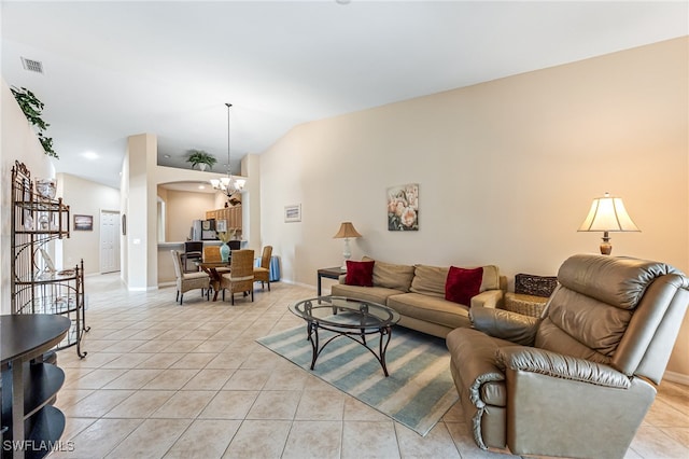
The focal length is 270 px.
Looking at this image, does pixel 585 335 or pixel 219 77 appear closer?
pixel 585 335

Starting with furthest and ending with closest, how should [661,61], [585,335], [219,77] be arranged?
[219,77] → [661,61] → [585,335]

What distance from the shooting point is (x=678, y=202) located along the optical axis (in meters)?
2.41

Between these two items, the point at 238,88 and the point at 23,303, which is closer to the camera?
the point at 23,303

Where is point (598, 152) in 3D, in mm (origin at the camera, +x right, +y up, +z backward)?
(2576, 782, -2791)

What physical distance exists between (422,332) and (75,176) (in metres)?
10.5

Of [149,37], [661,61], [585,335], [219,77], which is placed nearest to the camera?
[585,335]

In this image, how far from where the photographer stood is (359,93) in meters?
4.07

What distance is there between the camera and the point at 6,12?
267 centimetres

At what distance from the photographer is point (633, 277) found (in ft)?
4.94

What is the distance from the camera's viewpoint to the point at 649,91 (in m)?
2.52

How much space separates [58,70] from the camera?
3721 millimetres

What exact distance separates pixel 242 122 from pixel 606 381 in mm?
6222

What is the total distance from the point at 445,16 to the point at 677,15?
1827 mm

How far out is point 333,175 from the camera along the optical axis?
5.34 meters

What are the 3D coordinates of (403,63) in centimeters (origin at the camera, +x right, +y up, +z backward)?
(68, 193, -319)

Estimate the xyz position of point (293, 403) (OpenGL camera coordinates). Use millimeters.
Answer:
(-380, -1291, -2039)

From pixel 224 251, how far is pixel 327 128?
320 cm

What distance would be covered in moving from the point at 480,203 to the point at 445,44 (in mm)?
1863

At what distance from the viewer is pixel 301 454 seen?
1576 millimetres

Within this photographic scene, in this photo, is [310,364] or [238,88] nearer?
[310,364]

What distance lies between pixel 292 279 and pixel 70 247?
7.00 meters

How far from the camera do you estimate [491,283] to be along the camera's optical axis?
3195 mm
